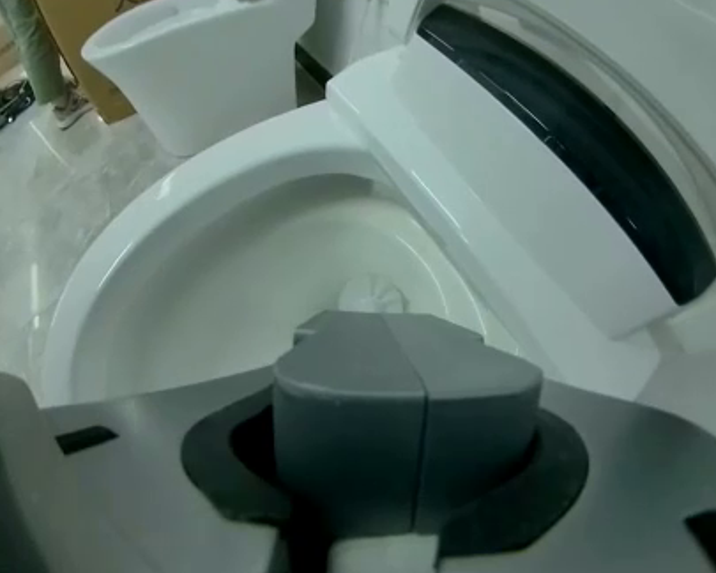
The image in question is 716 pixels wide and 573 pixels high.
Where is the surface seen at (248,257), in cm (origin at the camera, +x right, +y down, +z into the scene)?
(-13.3, -3.2, 31.5)

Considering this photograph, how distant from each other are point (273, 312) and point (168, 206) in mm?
193

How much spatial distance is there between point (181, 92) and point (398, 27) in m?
0.604

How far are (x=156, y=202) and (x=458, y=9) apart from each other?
0.312m

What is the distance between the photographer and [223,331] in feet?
1.070

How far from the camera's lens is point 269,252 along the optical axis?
327 mm

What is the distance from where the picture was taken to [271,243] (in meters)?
0.322

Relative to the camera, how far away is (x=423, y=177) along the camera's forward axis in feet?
0.640

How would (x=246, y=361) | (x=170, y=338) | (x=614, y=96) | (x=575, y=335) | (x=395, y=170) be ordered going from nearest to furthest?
1. (x=614, y=96)
2. (x=575, y=335)
3. (x=395, y=170)
4. (x=170, y=338)
5. (x=246, y=361)

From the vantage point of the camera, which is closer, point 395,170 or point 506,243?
point 506,243

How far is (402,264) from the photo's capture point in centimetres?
34.5

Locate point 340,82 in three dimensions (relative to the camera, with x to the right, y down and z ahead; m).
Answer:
(-0.023, -0.210, 0.227)

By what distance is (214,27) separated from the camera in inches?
14.61

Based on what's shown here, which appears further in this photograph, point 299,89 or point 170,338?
point 299,89

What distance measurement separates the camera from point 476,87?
13.9 centimetres

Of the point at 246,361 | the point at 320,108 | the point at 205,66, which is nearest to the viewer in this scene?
the point at 320,108

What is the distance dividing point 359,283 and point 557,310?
0.841 feet

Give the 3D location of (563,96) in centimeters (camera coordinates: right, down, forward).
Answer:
(12.7, -11.3, 11.0)

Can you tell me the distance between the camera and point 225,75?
49.5 cm

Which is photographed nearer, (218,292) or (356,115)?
(356,115)

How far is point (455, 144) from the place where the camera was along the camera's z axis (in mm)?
174

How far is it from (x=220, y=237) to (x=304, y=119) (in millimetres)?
158

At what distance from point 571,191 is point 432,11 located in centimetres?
19.1
